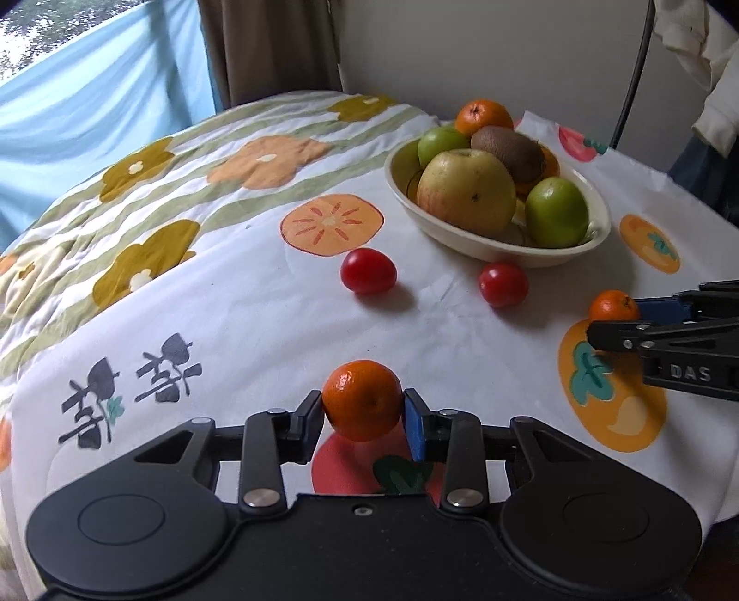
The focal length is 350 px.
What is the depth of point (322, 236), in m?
0.27
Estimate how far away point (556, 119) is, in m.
0.70
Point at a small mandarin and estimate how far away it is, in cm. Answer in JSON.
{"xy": [363, 400], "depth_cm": 13.5}
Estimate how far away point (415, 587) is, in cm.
4.0
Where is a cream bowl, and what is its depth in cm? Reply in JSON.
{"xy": [462, 241], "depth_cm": 21.5}
